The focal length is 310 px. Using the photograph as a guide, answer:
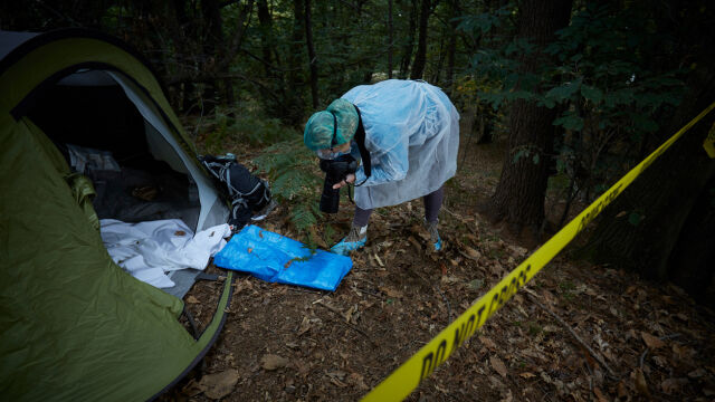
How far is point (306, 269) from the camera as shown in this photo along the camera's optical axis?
103 inches

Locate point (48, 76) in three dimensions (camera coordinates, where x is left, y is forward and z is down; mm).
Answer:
(2019, 2004, -814)

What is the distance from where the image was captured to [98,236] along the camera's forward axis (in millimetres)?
2076

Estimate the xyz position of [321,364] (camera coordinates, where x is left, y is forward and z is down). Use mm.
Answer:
(236, 1989, 1062)

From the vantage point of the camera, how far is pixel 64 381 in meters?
1.55

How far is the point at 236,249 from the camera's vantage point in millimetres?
2797

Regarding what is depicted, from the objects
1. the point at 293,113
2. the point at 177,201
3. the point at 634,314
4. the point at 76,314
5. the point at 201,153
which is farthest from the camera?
the point at 293,113

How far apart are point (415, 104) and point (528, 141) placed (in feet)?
6.34

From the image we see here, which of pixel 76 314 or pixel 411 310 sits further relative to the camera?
pixel 411 310

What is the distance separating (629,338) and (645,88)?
202 centimetres

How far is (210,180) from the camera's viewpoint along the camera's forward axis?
11.0ft

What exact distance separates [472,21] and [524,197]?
2.10 m

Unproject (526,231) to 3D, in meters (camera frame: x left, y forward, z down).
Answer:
(-2.12, 3.84, 0.39)

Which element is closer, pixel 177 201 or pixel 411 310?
pixel 411 310

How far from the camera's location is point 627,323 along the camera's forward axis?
2.44 metres

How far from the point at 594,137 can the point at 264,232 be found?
11.6 ft

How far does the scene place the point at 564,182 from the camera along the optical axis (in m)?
4.72

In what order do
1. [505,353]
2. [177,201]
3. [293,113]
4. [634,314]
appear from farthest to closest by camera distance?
[293,113]
[177,201]
[634,314]
[505,353]

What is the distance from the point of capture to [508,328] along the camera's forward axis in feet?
7.64

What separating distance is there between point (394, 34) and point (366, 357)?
8.13 m

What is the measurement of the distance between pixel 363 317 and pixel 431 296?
2.01 feet

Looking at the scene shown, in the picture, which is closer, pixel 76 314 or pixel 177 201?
pixel 76 314

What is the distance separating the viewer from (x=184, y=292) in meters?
2.45
